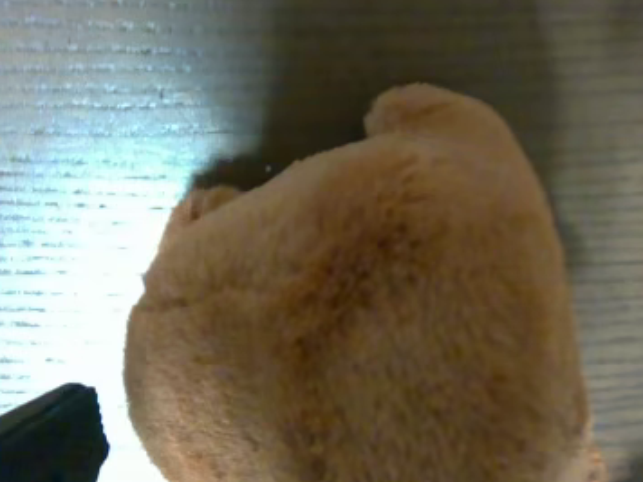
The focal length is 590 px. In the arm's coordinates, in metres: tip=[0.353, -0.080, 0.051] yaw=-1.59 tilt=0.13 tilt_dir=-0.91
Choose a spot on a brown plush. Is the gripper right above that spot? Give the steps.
Brown plush: pixel (360, 408)
Where the gripper would land: (370, 440)
Offset right in the picture ≈ -0.002 m
Offset up in the picture ≈ 0.012 m
Picture right, in the arm's axes = (cos(yaw), sin(yaw)) = (cos(-1.59), sin(-1.59)) = (-0.019, -1.000)
Picture up, in the arm's axes = (-sin(yaw), cos(yaw)) = (1.000, -0.019)
Move = offset right * picture right + offset up * picture up = -0.002 * (-0.019, -1.000) + 0.012 * (1.000, -0.019) = (0.012, 0.002) m
Target = tip + move = (0.353, -0.080) + (0.012, 0.002) = (0.365, -0.078) m
Length of the move = sqrt(0.012^2 + 0.002^2) = 0.012 m
Lined up (within 0.02 m)? 0.012 < 0.02, so yes
